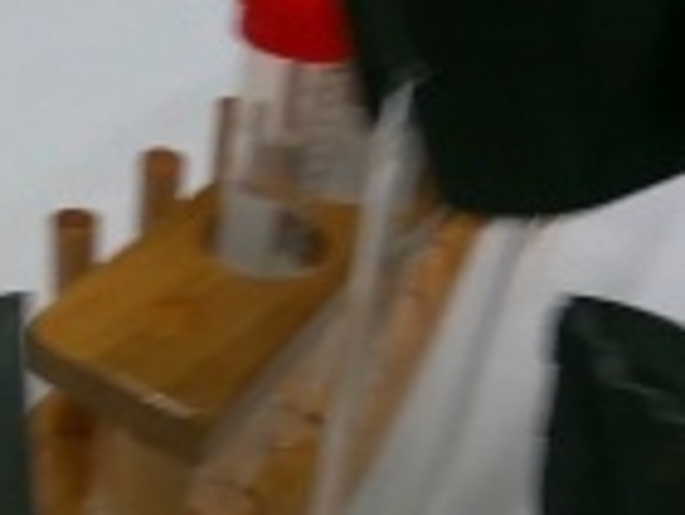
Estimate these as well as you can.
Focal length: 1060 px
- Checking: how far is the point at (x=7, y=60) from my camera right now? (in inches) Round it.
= 16
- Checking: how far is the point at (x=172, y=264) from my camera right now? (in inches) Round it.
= 7
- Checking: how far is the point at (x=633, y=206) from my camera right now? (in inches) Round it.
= 15
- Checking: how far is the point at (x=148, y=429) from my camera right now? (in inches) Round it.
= 6
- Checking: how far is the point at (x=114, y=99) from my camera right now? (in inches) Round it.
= 15
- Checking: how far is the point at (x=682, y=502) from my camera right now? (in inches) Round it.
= 3
